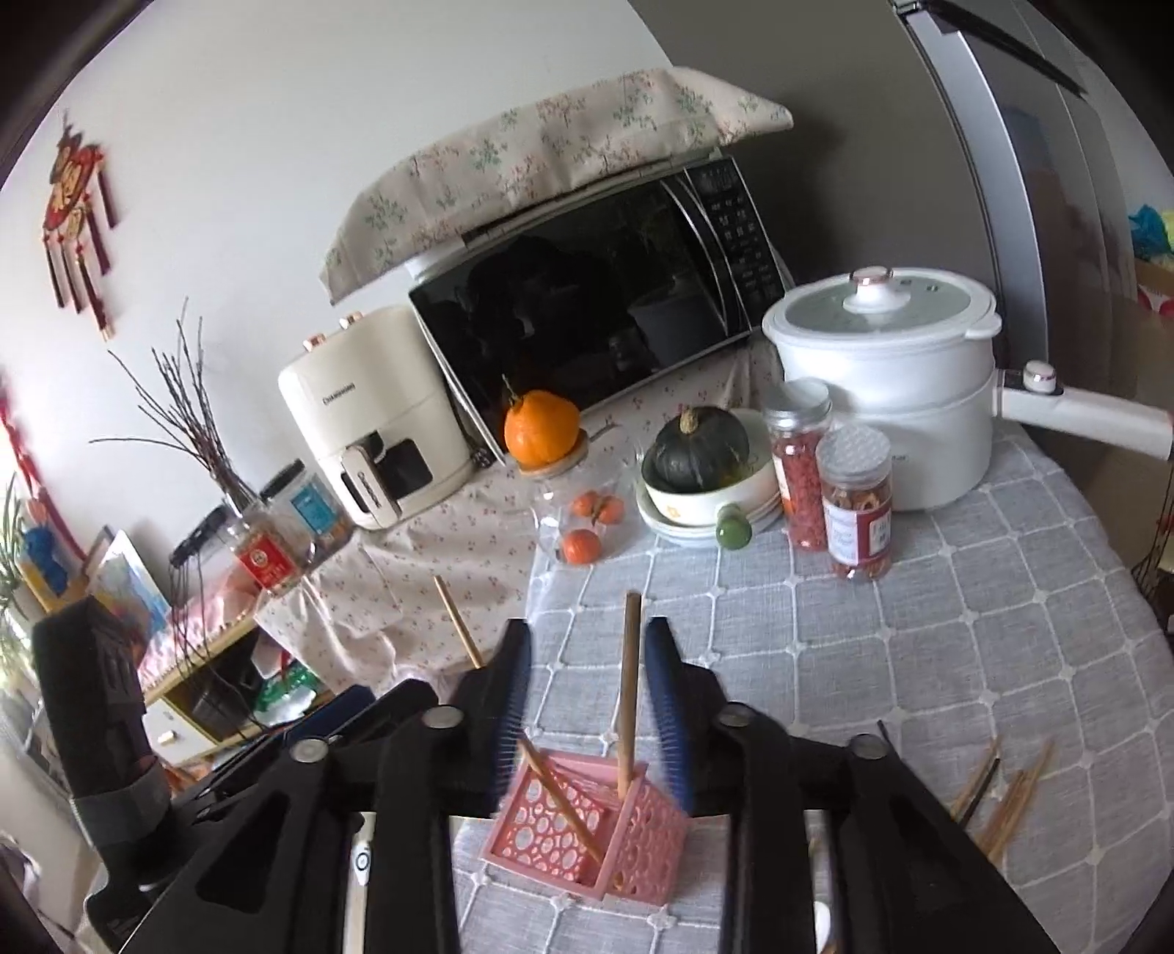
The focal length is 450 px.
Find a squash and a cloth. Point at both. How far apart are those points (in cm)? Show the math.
Squash: at (698, 452), depth ≈ 41.3 cm
Cloth: at (532, 153), depth ≈ 37.1 cm
Offset in the image plane ≈ 37.2 cm
Depth offset = 41.3 - 37.1 = 4.2 cm
Distance = √(offset in the image plane² + depth offset²) = √(37.2² + 4.2²) = 37.4 cm
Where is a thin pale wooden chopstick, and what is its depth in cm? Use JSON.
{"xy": [532, 753], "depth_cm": 22.8}
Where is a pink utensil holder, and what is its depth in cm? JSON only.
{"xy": [532, 839], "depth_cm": 21.1}
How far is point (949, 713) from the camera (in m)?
0.207
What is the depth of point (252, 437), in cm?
74.1
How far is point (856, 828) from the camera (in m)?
0.050
